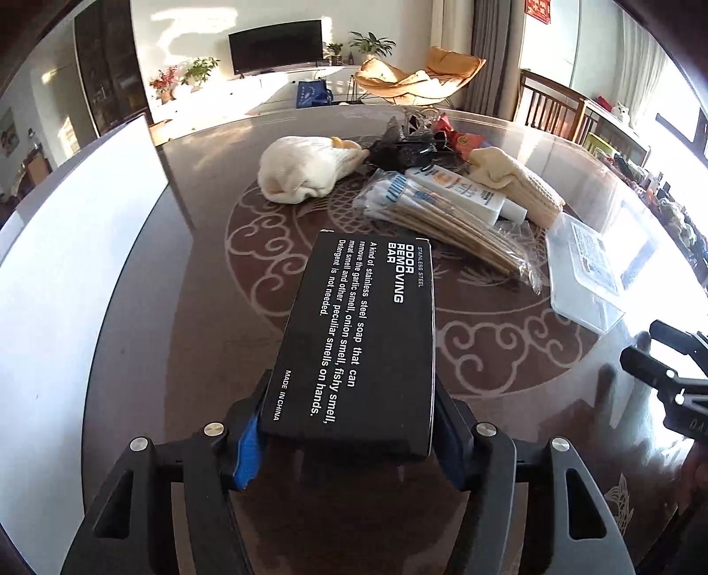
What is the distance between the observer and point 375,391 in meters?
0.085

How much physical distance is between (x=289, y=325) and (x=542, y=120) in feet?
7.991

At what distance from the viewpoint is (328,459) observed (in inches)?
4.01

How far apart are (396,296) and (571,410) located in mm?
121

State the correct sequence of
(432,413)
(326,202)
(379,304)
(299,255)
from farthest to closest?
(326,202) > (299,255) > (379,304) > (432,413)

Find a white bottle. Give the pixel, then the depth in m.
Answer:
(464,194), 0.182 m

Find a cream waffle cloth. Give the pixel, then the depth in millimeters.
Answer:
(517, 181), 173 millimeters

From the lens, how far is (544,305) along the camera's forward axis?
0.473 feet

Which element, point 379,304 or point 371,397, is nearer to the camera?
point 371,397

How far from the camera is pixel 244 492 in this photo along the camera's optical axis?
9.2 cm

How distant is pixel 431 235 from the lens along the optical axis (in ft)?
0.549

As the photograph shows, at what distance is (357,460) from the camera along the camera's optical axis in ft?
0.333

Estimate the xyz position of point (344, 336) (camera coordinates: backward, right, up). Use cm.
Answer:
(-9.7, -0.1, -1.1)

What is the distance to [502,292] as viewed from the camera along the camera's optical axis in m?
0.150

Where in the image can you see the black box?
(358, 340)

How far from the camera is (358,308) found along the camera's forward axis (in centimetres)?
10.4

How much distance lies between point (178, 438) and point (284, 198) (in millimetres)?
171

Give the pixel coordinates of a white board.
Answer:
[71,247]

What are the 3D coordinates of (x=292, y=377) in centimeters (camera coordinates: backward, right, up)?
(-8.9, -1.8, -2.4)

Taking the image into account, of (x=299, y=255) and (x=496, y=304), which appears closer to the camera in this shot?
(x=496, y=304)

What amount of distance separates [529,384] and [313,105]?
244.2 cm
